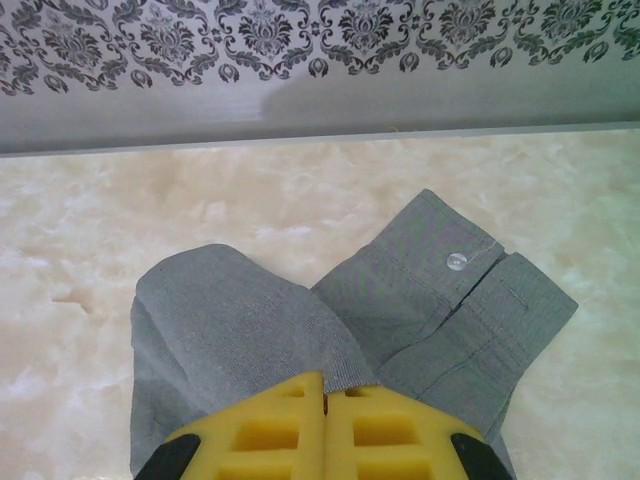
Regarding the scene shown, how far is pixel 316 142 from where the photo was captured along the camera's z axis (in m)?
0.285

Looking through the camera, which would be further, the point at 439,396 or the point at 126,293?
the point at 126,293

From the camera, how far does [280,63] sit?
9.98 inches

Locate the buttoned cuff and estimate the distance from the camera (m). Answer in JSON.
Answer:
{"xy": [466, 289], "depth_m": 0.225}

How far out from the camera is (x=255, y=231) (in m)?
0.258

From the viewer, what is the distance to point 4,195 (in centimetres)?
28.1

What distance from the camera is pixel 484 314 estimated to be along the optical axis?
21.9cm

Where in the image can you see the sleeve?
(230, 320)

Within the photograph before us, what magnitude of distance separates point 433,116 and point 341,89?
0.243ft

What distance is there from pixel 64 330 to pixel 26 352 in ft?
0.079

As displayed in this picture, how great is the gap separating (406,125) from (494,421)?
0.209 meters

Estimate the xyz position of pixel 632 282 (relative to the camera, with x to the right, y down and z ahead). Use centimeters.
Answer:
(18.4, 2.3, 22.9)

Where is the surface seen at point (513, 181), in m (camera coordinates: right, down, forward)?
(0.129, -0.042, 0.262)

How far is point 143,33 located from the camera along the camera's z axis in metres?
0.233

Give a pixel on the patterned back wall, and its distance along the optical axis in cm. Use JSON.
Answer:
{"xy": [300, 50], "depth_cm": 24.6}

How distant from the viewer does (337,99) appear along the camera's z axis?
0.281 m

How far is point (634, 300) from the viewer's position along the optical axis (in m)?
0.225

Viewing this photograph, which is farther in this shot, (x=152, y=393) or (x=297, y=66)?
(x=297, y=66)

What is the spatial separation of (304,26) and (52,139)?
22.2 cm
